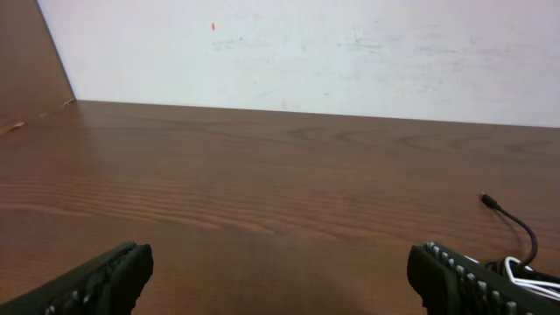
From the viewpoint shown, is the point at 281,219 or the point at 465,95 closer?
the point at 281,219

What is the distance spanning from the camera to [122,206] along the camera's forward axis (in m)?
0.36

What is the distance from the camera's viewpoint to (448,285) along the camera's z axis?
0.08m

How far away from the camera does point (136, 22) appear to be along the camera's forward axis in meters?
0.56

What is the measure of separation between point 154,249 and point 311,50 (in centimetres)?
44.0

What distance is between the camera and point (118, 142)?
493 mm

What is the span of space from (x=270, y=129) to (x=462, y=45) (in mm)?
386

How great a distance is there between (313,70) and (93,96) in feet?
1.67

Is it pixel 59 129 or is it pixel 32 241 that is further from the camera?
pixel 59 129

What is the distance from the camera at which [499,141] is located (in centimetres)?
52.1

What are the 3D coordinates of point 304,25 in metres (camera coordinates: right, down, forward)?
(0.041, -0.247, 0.529)

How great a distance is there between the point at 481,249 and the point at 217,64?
53.4cm

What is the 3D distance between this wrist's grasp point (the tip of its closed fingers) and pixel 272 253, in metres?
0.22

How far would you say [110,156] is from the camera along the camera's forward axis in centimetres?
45.4

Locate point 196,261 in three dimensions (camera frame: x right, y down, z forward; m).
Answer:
(-0.088, 0.106, 0.290)

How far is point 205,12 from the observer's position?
0.53 m

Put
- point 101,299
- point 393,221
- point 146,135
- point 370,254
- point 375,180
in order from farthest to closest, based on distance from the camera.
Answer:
point 146,135 → point 375,180 → point 393,221 → point 370,254 → point 101,299

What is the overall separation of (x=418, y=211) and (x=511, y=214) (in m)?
0.12

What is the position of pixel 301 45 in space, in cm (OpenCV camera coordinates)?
(3.8, -21.6, 54.7)

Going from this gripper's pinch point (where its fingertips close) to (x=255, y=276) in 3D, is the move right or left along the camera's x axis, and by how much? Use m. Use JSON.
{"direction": "left", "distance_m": 0.025}

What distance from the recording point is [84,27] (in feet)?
1.88

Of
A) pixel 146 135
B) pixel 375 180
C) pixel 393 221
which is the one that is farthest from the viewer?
pixel 146 135

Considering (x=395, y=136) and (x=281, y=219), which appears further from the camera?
(x=395, y=136)

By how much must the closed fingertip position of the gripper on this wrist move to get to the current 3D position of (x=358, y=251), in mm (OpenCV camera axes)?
(83, 67, 209)

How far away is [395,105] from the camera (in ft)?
1.93

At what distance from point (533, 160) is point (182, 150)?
0.58 m

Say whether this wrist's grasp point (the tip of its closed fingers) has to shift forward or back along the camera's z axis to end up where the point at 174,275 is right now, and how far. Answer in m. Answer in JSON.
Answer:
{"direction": "forward", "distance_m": 0.181}
